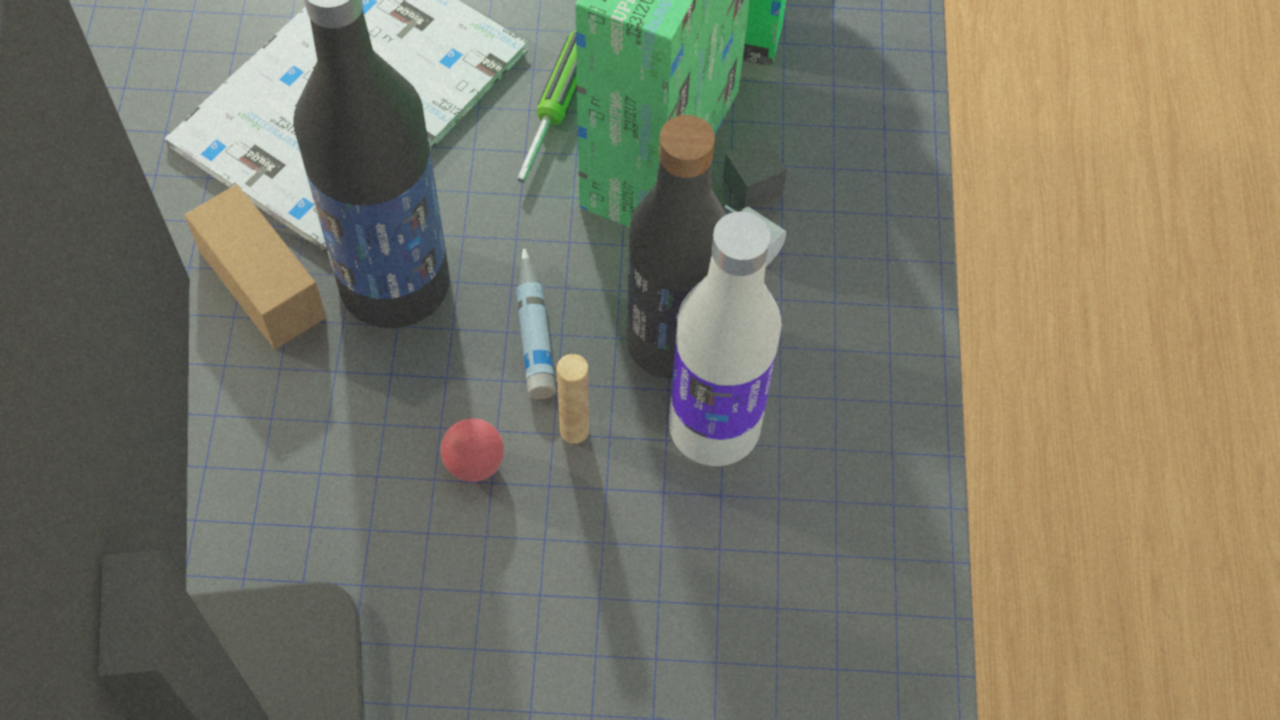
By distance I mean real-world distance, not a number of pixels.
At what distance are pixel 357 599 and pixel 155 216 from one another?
26.7 centimetres

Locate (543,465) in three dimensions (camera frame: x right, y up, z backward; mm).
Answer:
(-62, -68, -1056)

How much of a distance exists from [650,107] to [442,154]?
0.705ft

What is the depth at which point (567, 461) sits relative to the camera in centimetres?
105.8

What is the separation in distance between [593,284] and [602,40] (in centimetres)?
20.1

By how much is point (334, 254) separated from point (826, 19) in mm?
430

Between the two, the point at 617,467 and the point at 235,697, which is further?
the point at 617,467

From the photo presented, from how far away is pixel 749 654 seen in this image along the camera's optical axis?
100.0 cm

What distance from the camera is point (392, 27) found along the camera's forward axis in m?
1.207

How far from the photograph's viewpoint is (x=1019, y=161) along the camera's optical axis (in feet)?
6.755

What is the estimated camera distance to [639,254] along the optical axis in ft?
3.188

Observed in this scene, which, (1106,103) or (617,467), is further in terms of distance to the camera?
(1106,103)

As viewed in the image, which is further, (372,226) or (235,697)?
(372,226)

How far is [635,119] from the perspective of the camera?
40.50 inches

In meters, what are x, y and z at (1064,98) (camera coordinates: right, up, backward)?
(0.546, 0.336, -2.106)

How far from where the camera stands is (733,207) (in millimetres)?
1152

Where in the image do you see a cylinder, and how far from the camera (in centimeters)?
[573,398], 100.5 centimeters

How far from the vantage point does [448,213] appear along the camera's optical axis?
1.144m
